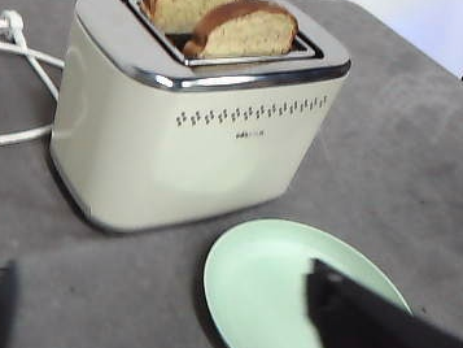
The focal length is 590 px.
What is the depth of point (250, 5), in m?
0.46
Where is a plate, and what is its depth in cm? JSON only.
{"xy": [260, 264], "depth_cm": 55.5}
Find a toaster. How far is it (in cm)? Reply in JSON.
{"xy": [167, 139], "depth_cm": 46.4}
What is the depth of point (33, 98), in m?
0.69
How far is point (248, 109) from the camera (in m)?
0.48
